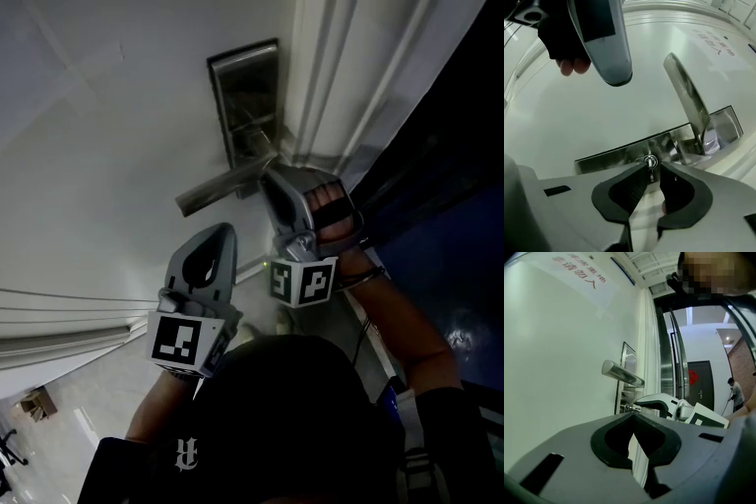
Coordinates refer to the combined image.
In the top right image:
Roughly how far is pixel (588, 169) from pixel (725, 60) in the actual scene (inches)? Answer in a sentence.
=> The 3D distance between pixel (588, 169) and pixel (725, 60) comes to 17.4 inches.
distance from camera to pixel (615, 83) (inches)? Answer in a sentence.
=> Pixel (615, 83) lies at roughly 2.6 inches from the camera.
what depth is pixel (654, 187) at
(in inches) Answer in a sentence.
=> The distance between the camera and pixel (654, 187) comes out to 4.7 inches.
